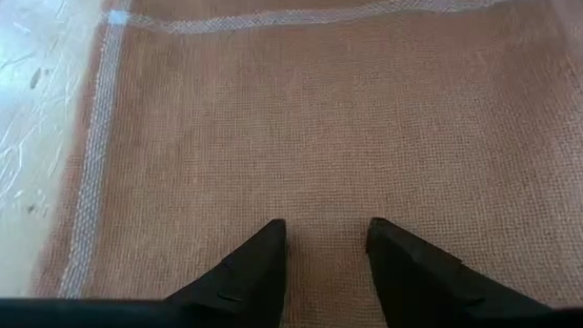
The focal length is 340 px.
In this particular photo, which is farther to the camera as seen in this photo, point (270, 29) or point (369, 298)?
point (270, 29)

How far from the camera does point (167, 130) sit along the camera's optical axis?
0.417 feet

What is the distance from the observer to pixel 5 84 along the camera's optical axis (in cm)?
14.5

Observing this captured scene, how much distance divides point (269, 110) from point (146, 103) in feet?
0.16

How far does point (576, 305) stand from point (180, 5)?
6.83 inches

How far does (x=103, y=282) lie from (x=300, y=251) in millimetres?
67

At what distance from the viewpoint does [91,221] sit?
11.9 cm

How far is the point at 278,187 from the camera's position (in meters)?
0.12

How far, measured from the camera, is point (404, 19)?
0.429 ft

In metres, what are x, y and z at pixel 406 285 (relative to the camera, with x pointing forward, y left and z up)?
(0.076, -0.026, -0.027)

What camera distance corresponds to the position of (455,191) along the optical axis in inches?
4.27

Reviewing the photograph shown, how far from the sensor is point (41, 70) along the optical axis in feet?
0.47

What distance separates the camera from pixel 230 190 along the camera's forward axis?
11.7 cm

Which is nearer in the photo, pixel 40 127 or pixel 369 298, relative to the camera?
pixel 369 298

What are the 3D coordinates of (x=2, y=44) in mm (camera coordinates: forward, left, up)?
(154, 132, 54)

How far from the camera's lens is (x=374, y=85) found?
123 mm

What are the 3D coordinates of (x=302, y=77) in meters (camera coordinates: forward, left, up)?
(0.128, -0.004, 0.032)

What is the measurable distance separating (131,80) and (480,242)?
13.8 centimetres

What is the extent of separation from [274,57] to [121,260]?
91 millimetres

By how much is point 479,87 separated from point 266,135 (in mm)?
75

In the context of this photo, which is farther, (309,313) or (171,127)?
(171,127)
